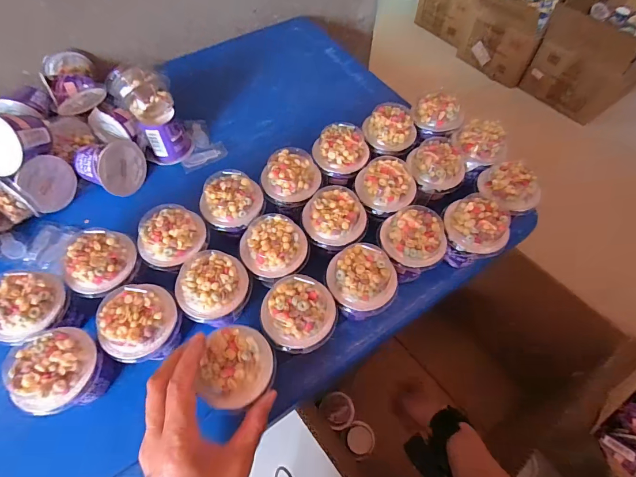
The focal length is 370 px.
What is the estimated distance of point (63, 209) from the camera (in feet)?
1.555

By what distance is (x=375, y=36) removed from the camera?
1927 millimetres

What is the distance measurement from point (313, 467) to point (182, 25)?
863 mm

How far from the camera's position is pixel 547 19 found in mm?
1173

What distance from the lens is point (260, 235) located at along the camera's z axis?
0.368 meters

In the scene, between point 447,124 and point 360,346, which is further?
point 447,124

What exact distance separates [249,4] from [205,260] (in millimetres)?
536

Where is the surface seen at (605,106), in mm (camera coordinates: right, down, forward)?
(955, -440, 1217)

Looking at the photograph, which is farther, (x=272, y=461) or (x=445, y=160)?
(x=272, y=461)

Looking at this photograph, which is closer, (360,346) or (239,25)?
(360,346)

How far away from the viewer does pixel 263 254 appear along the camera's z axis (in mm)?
356

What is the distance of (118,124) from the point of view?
482mm

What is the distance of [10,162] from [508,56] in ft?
4.990

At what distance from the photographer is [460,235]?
389 mm

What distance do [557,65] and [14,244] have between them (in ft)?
5.130

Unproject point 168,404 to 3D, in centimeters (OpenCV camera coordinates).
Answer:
(-10.7, 11.9, 26.3)

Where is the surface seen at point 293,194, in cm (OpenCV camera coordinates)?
(-2.8, -5.1, 42.1)

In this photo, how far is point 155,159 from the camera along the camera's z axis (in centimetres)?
51.5

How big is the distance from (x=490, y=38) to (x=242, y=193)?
1.378 m

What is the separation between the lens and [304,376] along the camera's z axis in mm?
377

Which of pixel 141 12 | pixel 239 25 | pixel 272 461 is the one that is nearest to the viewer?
pixel 141 12

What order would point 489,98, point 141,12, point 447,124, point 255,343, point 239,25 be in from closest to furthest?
point 255,343, point 447,124, point 141,12, point 239,25, point 489,98

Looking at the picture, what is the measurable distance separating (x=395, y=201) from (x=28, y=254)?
0.440 meters
